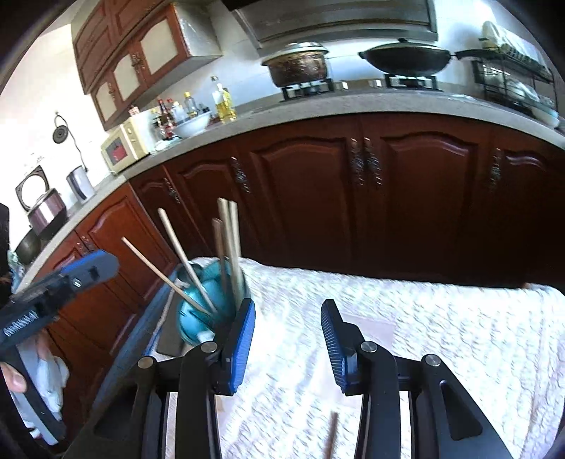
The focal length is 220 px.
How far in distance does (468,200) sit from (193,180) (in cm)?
100.9

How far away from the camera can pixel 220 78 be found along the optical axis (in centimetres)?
93.1

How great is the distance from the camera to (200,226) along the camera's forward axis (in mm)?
1012

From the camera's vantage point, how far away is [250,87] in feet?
3.094

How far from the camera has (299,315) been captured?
1.112ft

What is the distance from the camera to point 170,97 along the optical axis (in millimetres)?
1071

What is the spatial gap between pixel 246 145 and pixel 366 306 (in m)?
0.591

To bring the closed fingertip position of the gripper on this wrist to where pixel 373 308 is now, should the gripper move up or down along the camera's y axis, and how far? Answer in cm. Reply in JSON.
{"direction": "down", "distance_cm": 4.6}

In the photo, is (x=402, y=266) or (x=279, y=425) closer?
(x=279, y=425)

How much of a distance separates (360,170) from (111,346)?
1498mm

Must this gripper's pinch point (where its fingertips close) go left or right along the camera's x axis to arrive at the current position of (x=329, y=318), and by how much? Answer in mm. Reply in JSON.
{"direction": "right", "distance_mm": 21}

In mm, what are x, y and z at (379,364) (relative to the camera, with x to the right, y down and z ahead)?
(35, 42, 66)

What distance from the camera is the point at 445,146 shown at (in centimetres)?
41.6

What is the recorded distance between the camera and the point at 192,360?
70 mm

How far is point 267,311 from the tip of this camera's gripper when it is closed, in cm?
24.8

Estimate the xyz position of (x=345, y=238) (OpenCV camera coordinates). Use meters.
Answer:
(0.221, -0.045, 0.775)

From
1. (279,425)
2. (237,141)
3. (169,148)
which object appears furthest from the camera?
(169,148)

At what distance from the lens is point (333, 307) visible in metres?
0.110

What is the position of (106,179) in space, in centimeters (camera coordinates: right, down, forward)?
(-132.4, -53.7, 115.6)

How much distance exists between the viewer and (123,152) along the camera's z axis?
3.408 ft

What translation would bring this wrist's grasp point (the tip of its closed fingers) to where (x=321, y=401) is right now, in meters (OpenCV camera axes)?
(0.050, 0.169, 0.114)

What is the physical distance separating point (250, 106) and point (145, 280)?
118.8cm

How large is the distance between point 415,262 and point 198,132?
0.978 m

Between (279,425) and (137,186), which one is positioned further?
(137,186)

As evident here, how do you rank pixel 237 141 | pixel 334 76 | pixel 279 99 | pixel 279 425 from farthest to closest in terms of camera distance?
pixel 279 99 > pixel 334 76 > pixel 237 141 > pixel 279 425

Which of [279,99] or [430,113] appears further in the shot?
[279,99]

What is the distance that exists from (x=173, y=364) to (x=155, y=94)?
1.681 m
